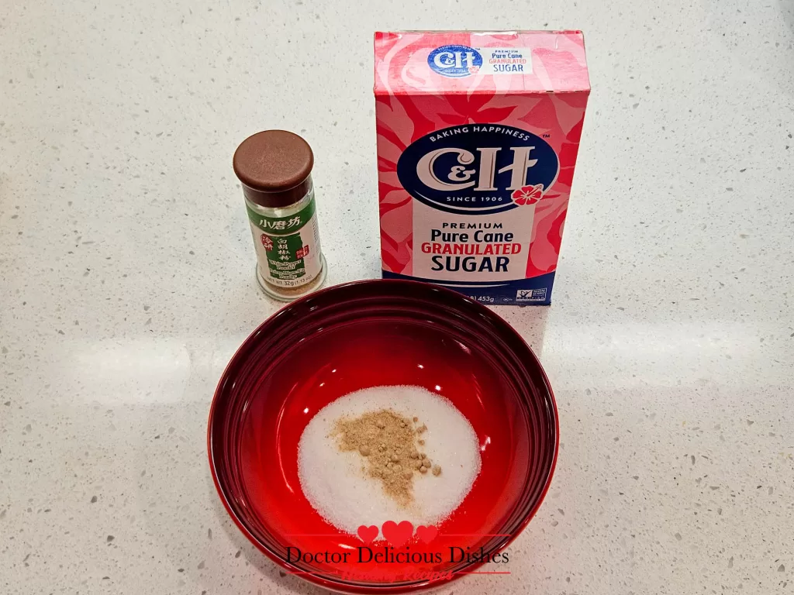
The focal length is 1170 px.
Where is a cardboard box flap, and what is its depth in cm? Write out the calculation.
Location: (480, 63)
Edge pixels: (374, 63), (586, 63)
Size in pixels = 586 - 374 = 212 px
Actual size ≈ 9.2 cm
Depth = focal length × actual size / size in pixels = 1170 × 9.2 / 212 = 50.8 cm
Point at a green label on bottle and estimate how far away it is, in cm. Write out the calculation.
Location: (288, 246)
Edge pixels: (280, 218), (297, 286)
Size in pixels = √((297 - 280)² + (286 - 218)²) = 70 px
Actual size ≈ 3.4 cm
Depth = focal length × actual size / size in pixels = 1170 × 3.4 / 70 = 56.8 cm
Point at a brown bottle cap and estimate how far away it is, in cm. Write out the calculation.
Location: (274, 167)
Edge pixels: (234, 152), (310, 184)
Size in pixels = √((310 - 234)² + (184 - 152)²) = 82 px
Actual size ≈ 3.8 cm
Depth = focal length × actual size / size in pixels = 1170 × 3.8 / 82 = 54.2 cm
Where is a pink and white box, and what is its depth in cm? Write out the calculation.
Location: (477, 157)
Edge pixels: (472, 297), (482, 33)
Size in pixels = √((482 - 472)² + (297 - 33)²) = 264 px
Actual size ≈ 11.8 cm
Depth = focal length × actual size / size in pixels = 1170 × 11.8 / 264 = 52.3 cm
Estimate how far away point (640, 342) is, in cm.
59.1
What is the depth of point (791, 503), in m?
0.541
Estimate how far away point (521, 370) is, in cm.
54.1
